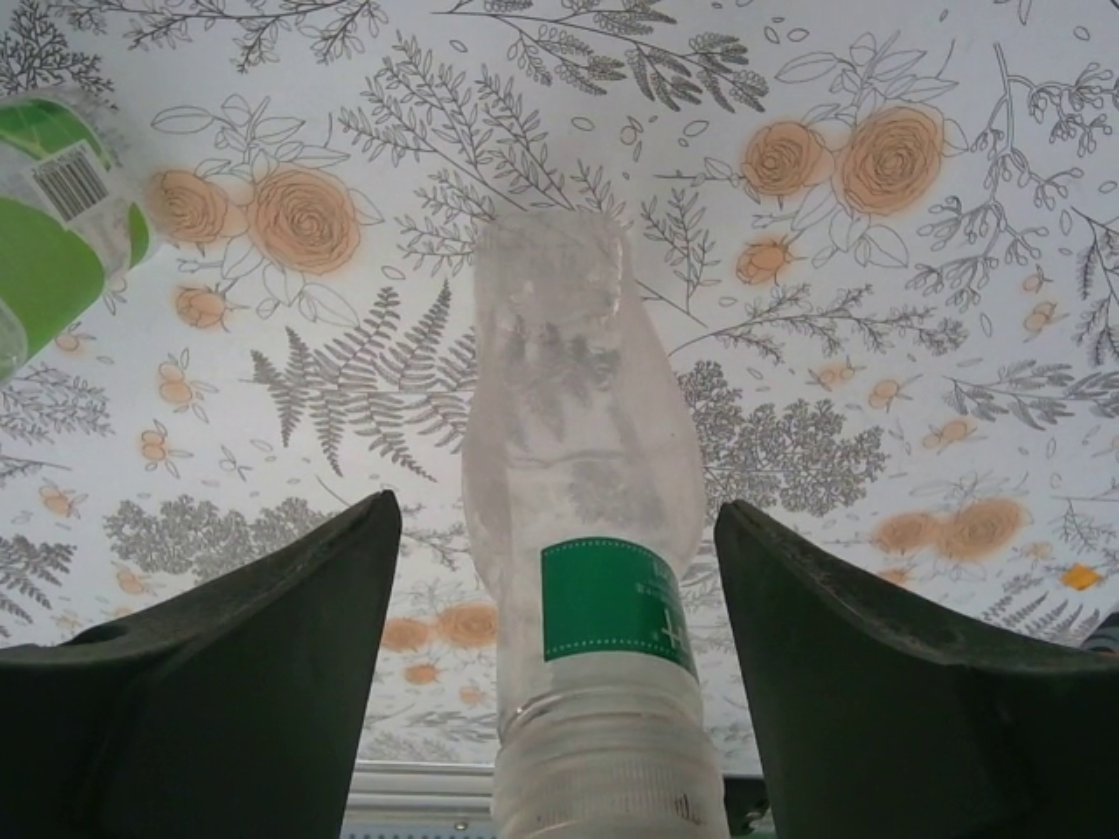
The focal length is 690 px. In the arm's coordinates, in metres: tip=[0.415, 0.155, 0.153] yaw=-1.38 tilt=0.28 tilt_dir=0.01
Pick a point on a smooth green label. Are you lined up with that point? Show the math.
Smooth green label: pixel (616, 603)
Where the gripper would land: (542, 280)
Offset right in the picture: about 0.009 m
Offset up in the picture: about 0.013 m (measured in the arm's xy plane; from this camera angle, the point appears below the landing spot)
Picture right, in the arm's axes = (cos(yaw), sin(yaw)) = (cos(-1.38), sin(-1.38)) = (0.190, -0.982)
Picture up, in the arm's axes = (-sin(yaw), cos(yaw)) = (0.982, 0.190)
Move = offset right * picture right + offset up * picture up = 0.009 * (0.190, -0.982) + 0.013 * (0.982, 0.190) = (0.014, -0.006) m
New position = tip + move = (0.415, 0.155) + (0.014, -0.006) = (0.429, 0.149) m
Distance to move = sqrt(0.014^2 + (-0.006)^2) = 0.015 m
Lined up (within 0.02 m)? 0.015 < 0.02, so yes
